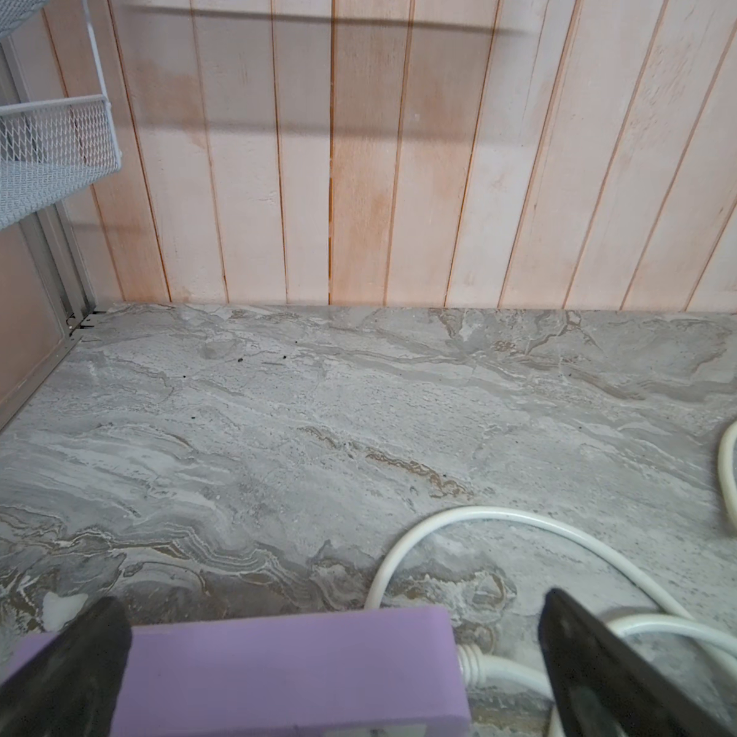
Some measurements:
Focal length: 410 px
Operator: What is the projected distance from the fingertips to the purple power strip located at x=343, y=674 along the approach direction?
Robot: Still 0.9 in.
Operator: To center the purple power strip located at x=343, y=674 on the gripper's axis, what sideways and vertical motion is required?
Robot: Move the gripper 0.1 in right and 2.5 in down.
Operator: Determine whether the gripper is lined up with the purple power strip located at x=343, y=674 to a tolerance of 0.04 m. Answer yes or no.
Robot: no
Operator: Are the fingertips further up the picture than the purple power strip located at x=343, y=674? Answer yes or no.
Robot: Yes.
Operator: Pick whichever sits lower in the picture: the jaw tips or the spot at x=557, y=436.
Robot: In the picture, the jaw tips appear lower than the spot at x=557, y=436.
